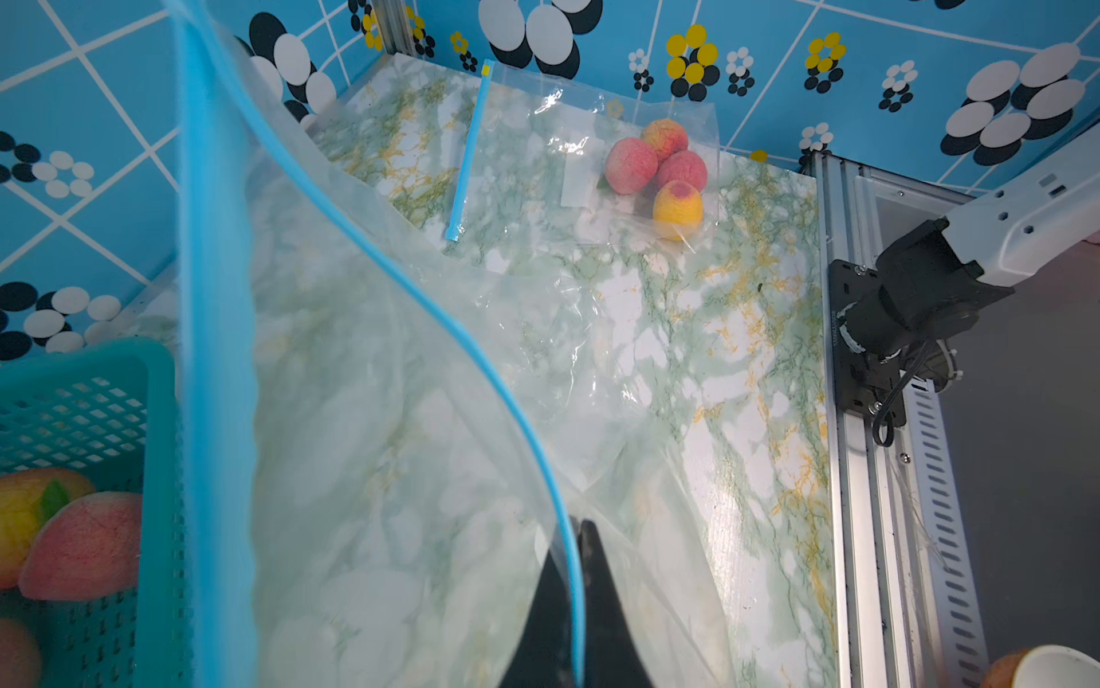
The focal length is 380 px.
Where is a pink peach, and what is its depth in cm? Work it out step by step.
Position in the image: (632, 159)
Opposite edges: (610, 151), (648, 181)
Apparent size = sqrt((648 - 610)^2 + (181 - 151)^2) = 48 px
Actual size: about 6.2 cm
Distance = focal length * actual size / apparent size = 380 * 6.2 / 48 = 49.1 cm
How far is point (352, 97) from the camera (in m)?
0.57
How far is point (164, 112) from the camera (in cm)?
39.8
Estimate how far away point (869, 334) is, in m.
0.42
